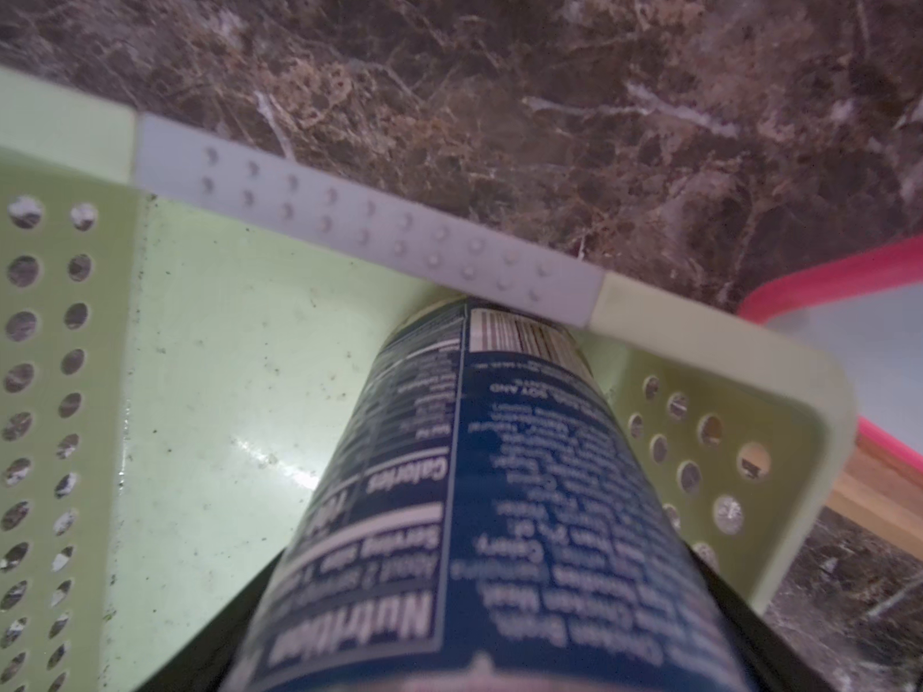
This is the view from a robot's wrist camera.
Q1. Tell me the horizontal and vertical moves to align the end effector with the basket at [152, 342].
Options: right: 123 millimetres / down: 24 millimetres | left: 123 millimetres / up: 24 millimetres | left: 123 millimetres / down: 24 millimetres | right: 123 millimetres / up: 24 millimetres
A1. left: 123 millimetres / up: 24 millimetres

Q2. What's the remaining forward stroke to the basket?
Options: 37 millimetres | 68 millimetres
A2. 68 millimetres

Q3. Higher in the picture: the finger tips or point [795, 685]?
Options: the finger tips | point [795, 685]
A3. the finger tips

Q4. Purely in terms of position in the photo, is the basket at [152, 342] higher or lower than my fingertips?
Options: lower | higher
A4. higher

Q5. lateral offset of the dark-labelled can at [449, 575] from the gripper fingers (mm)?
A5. left: 3 millimetres

